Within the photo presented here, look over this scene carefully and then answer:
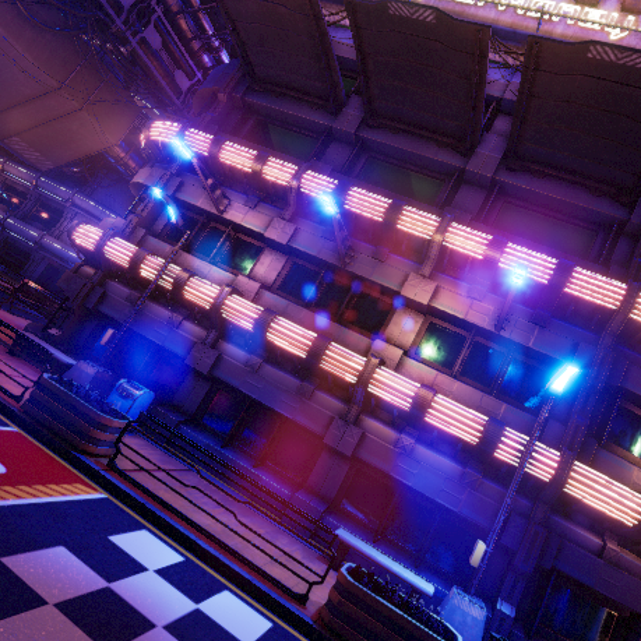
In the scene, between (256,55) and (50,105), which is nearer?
(256,55)

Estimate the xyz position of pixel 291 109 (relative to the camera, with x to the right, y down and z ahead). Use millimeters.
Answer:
(-1001, -7778, 16469)

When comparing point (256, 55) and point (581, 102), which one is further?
point (256, 55)

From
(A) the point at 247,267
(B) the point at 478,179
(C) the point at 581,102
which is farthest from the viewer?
(A) the point at 247,267

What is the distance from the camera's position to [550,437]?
10.7 m

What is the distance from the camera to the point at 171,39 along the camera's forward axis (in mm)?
24904

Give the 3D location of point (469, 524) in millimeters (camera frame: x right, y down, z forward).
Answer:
(3835, 5169, 11128)

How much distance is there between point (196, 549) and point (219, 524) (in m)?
1.41

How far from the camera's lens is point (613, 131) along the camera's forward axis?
10.7 m

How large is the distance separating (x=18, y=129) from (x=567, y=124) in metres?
27.8

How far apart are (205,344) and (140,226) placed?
17.9 feet

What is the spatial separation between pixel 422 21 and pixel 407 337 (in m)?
8.35

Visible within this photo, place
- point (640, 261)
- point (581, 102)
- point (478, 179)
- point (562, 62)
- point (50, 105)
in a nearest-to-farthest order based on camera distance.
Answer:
point (562, 62), point (581, 102), point (640, 261), point (478, 179), point (50, 105)

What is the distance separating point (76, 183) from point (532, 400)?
45.7 metres

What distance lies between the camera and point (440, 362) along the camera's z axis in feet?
42.2

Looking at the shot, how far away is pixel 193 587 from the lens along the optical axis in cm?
717

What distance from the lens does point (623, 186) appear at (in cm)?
1195

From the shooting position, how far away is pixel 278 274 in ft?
49.1

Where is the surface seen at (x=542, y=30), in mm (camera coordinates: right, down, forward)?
(7178, -9365, 13499)

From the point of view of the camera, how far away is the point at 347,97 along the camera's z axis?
16671mm

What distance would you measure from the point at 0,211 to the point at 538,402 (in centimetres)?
4889

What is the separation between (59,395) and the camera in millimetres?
10111

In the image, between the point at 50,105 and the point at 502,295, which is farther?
the point at 50,105
